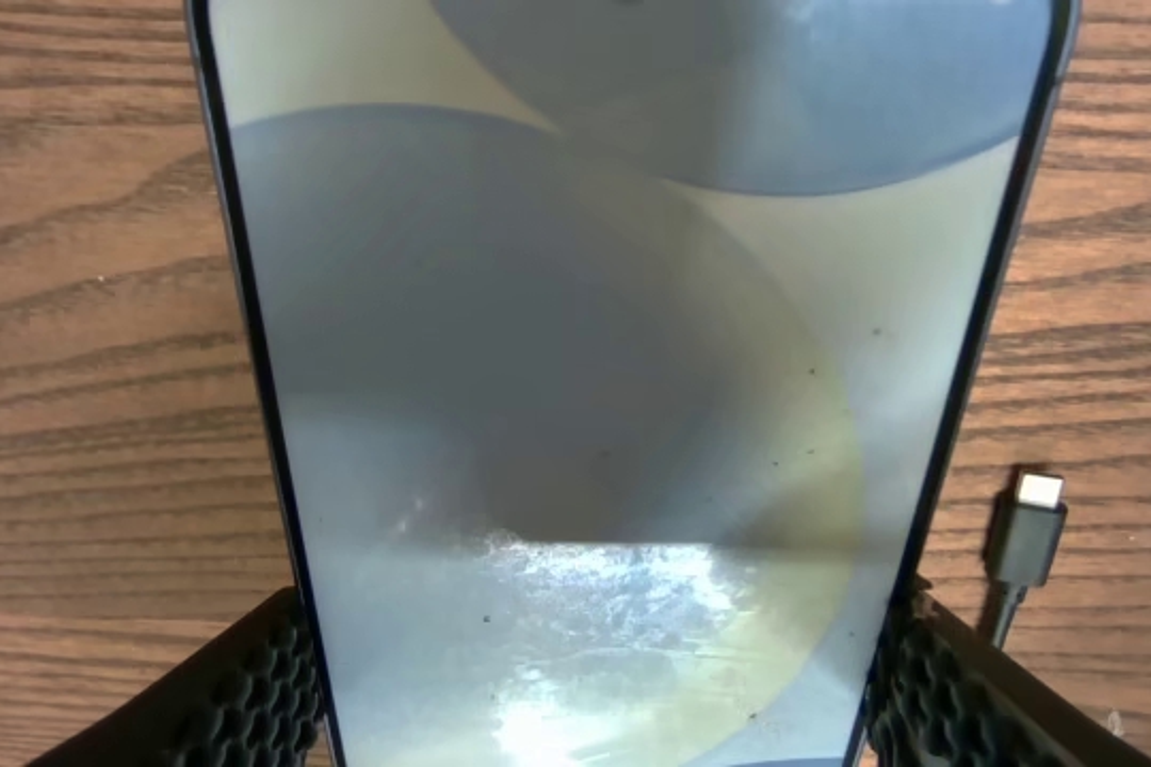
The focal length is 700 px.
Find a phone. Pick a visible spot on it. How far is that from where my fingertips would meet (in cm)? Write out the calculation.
Where the fingertips would meet: at (570, 630), depth ≈ 9.5 cm
Phone: at (621, 222), depth ≈ 6.4 cm
Forward = object depth − fingertip depth = 6.4 − 9.5 = -3.1 cm
Right of the fingertips ≈ 0.5 cm
Down from the fingertips ≈ -4.9 cm
Straight-line distance = √(forward² + right² + down²) = √((-3.1)² + 0.5² + (-4.9)²) = 5.8 cm
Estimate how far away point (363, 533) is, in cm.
7.9
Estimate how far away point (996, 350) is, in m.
0.140
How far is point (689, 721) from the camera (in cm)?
9.1
